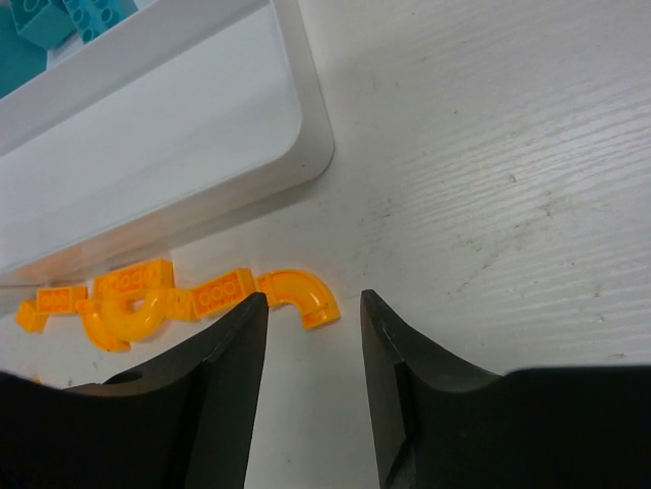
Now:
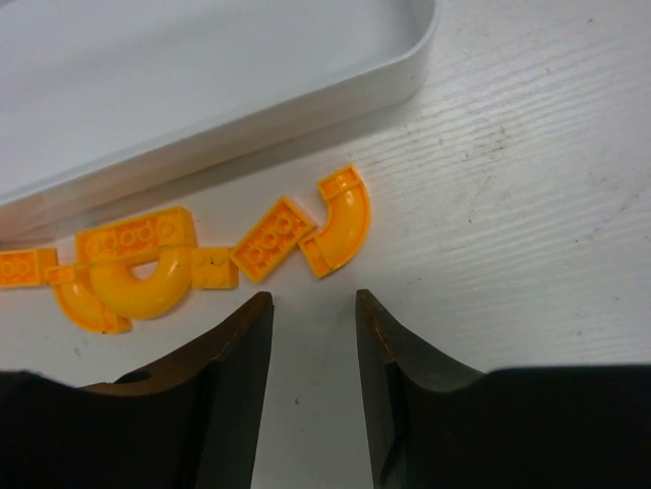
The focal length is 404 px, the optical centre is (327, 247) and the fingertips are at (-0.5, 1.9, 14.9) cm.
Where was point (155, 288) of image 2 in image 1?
[142, 318]
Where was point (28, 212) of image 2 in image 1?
[73, 259]
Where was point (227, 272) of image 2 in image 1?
[188, 308]
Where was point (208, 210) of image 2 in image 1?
[182, 261]
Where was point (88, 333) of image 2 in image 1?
[100, 350]
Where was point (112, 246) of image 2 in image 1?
[115, 286]
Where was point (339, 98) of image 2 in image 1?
[260, 180]
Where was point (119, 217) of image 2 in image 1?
[124, 265]
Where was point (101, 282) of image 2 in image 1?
[107, 313]
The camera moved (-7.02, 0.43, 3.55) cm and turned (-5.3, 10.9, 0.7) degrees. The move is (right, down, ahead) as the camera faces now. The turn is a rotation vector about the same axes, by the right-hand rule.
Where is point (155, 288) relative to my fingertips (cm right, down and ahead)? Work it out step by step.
In image 1: (142, 318)
Lens distortion: small
With the camera's turn undone = (142, 318) rotated by (5.3, -10.9, -0.7) degrees = (43, 289)
Shift in x = 43 − 155 = -112 px
Pixels from centre = 43 − 327 = -284 px
Depth = (focal length × move right − pixels from centre × move ahead) ÷ shift = (404 × (-7.02) − (-284) × 3.55) ÷ (-112) = (-2836.08 − (-1008.2)) ÷ (-112) = -1827.88 ÷ (-112) = 16.3 cm
Right of the camera = (x − centre x) × depth ÷ focal length = (155 − 327) × 16.3 ÷ 404 = -6.9 cm
Down from the camera = (y − centre y) × depth ÷ focal length = (288 − 247) × 16.3 ÷ 404 = 1.7 cm
From the fingertips = (right, down, depth) − fingertips = (-6.9, 1.7, 16.3) − (-0.5, 1.9, 14.9) = (-6.4, -0.2, 1.4) cm
Is that point where the fingertips would close? no
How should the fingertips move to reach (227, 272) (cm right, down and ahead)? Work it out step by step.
In image 1: (188, 308)
Lens distortion: small
With the camera's turn undone = (188, 308) rotated by (5.3, -10.9, -0.7) degrees = (97, 276)
Shift in x = 97 − 227 = -130 px
Pixels from centre = 97 − 327 = -230 px
Depth = (focal length × move right − pixels from centre × move ahead) ÷ shift = (404 × (-7.02) − (-230) × 3.55) ÷ (-130) = (-2836.08 − (-816.5)) ÷ (-130) = -2019.58 ÷ (-130) = 15.5 cm
Right of the camera = (x − centre x) × depth ÷ focal length = (227 − 327) × 15.5 ÷ 404 = -3.8 cm
Down from the camera = (y − centre y) × depth ÷ focal length = (272 − 247) × 15.5 ÷ 404 = 1.0 cm
From the fingertips = (right, down, depth) − fingertips = (-3.8, 1.0, 15.5) − (-0.5, 1.9, 14.9) = (-3.3, -0.9, 0.6) cm
Is that point where the fingertips would close? maybe
